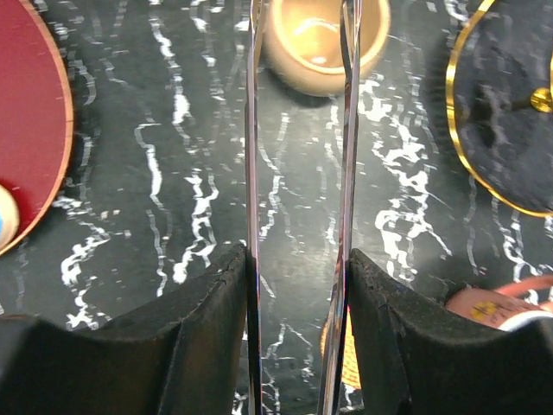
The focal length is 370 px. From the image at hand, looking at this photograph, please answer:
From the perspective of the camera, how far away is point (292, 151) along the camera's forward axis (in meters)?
0.372

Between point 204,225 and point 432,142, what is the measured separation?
0.810 ft

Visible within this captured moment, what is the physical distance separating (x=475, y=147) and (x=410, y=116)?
0.078m

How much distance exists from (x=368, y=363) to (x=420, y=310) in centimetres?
2.5

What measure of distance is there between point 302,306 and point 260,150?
0.167 metres

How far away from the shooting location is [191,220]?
378 millimetres

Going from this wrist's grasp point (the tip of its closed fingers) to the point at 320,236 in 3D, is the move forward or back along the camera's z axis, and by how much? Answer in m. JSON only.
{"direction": "forward", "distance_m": 0.234}

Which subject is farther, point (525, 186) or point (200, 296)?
point (525, 186)

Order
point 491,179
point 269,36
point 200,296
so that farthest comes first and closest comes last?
point 491,179 > point 269,36 > point 200,296

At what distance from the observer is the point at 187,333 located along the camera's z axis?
71 millimetres

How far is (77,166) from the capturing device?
0.369 meters

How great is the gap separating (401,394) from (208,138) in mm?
331

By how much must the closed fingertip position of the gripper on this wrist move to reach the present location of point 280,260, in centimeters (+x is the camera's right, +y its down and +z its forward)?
(-0.4, 3.5, 23.6)

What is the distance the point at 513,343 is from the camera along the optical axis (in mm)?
36

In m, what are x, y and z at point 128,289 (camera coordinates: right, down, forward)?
(-0.148, 0.082, 0.385)

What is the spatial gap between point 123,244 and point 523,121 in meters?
0.428

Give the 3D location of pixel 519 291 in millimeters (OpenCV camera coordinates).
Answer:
(249, 86, 362)

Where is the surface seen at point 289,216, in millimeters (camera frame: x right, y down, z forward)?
(14, 9, 380)

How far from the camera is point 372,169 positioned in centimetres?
37.6

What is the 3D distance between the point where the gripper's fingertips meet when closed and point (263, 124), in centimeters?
24.2

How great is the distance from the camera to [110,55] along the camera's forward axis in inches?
14.08

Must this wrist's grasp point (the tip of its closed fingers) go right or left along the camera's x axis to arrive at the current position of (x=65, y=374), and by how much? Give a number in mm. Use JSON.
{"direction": "left", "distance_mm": 30}

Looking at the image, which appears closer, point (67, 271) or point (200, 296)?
point (200, 296)

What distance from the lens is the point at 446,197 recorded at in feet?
1.251

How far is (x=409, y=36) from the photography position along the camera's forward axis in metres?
0.361

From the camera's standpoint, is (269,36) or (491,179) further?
(491,179)

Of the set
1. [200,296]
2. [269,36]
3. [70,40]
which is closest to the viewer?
[200,296]
